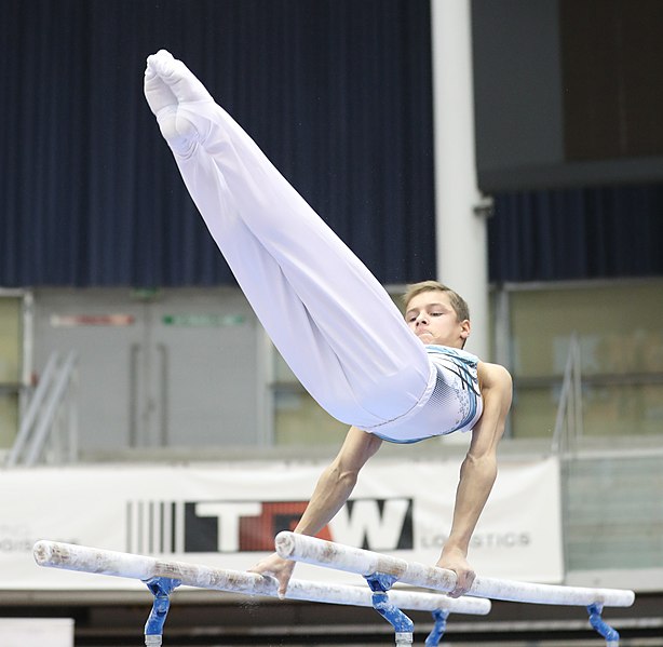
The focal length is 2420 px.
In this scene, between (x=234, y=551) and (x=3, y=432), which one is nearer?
(x=234, y=551)

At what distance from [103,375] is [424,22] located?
5.41 m

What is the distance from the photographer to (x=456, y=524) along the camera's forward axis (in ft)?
28.9

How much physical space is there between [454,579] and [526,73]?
11287 millimetres

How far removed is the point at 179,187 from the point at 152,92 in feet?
63.1

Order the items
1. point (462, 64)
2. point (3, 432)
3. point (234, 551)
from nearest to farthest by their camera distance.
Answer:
point (234, 551) → point (462, 64) → point (3, 432)

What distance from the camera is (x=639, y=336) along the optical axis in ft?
84.8

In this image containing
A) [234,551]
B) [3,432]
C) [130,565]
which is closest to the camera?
[130,565]

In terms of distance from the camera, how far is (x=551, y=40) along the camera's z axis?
1917 cm

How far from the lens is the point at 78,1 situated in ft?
91.0

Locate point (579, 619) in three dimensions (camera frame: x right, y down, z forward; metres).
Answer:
(2.09, 2.49, 20.42)

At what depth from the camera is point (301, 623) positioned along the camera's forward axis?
809 inches

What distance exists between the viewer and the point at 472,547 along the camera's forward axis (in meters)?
16.9

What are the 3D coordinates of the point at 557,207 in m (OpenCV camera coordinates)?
(2.47, -1.26, 26.42)

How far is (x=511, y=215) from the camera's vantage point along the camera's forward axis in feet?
87.0

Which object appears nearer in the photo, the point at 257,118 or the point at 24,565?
the point at 24,565

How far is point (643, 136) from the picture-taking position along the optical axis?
738 inches

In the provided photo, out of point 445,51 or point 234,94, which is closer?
point 445,51

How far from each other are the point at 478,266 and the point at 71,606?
4615mm

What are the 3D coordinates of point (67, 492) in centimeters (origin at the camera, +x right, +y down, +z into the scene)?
(-188, 120, 1728)

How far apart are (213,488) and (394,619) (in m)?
8.69

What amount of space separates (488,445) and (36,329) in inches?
713

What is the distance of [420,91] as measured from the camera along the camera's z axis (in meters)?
27.2
